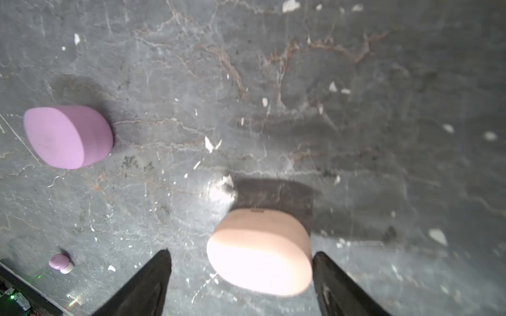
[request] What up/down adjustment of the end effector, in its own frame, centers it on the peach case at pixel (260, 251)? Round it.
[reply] up: 0.01 m
